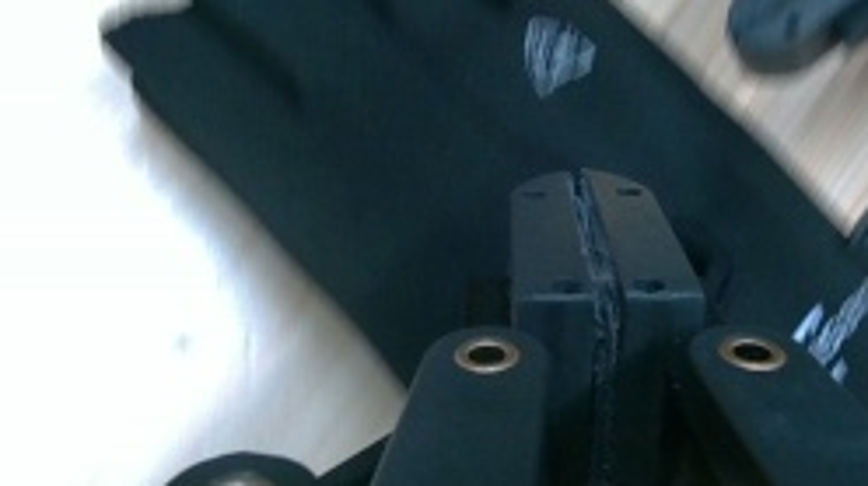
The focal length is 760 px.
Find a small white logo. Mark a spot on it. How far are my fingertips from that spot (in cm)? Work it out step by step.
Where the fingertips would meet: at (589, 262), depth: about 11.2 cm
Small white logo: at (561, 47), depth: about 17.9 cm
Forward = object depth - fingertip depth = 17.9 - 11.2 = 6.7 cm
Right of the fingertips: about -0.1 cm
Down from the fingertips: about -4.9 cm
Straight-line distance = sqrt(forward^2 + right^2 + down^2) = sqrt(6.7^2 + (-0.1)^2 + (-4.9)^2) = 8.3 cm
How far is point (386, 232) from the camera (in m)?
0.145
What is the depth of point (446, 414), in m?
0.068
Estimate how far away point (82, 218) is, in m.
0.147
